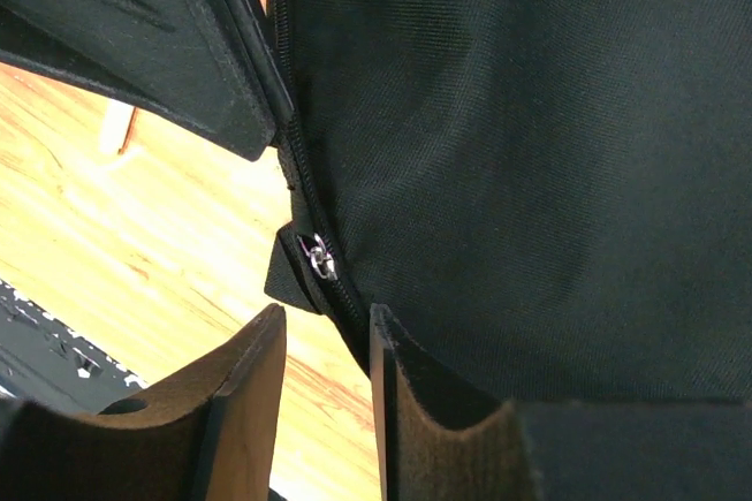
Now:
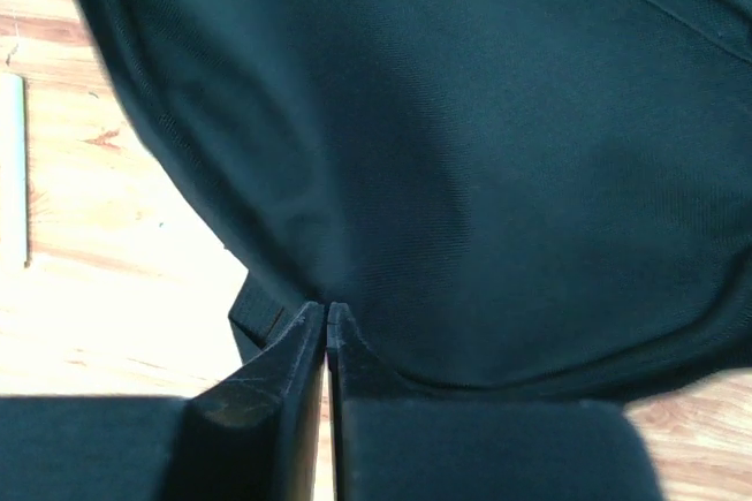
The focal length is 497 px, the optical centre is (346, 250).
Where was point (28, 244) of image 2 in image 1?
[128, 131]
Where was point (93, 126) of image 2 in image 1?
hidden
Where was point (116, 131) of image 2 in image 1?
hidden
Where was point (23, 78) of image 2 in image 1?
out of view
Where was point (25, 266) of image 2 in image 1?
[119, 153]
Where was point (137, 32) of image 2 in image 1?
out of view
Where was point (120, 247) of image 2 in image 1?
[223, 174]
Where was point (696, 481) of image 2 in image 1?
out of view
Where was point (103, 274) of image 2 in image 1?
[195, 195]
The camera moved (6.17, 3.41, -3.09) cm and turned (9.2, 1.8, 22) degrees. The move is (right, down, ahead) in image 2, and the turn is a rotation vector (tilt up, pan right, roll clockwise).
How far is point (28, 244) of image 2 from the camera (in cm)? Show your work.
Same point in image 1: (128, 131)
Lens distortion: small
Corrected for the turn = (128, 131) rotated by (-9.2, -1.8, -22) degrees = (98, 303)
Parallax in x = 98 - 28 = 70 px
Pixels from centre = 98 - 346 = -248 px
Depth = (focal length * move right - pixels from centre * move ahead) / parallax = (497 * 6.17 - (-248) * (-3.09)) / 70 = (3066.49 - 766.32) / 70 = 2300.17 / 70 = 32.9 cm
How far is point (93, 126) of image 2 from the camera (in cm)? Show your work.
Same point in image 1: hidden, so can't triangulate
Depth by eye: about 31.2 cm
